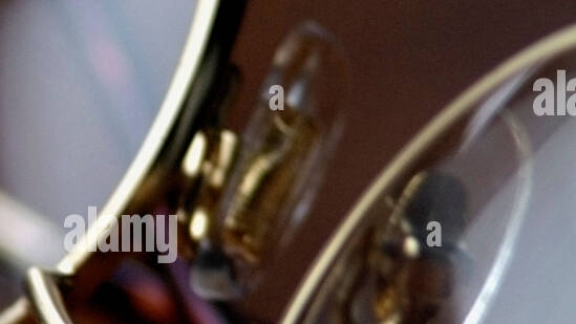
The estimated width of the nose pad at (264, 165) is 7 mm.
The true length of the nose pad at (264, 165), not its pixel size, is 14 mm.
The nose pad at (264, 165) has a depth from the camera of 121 mm.
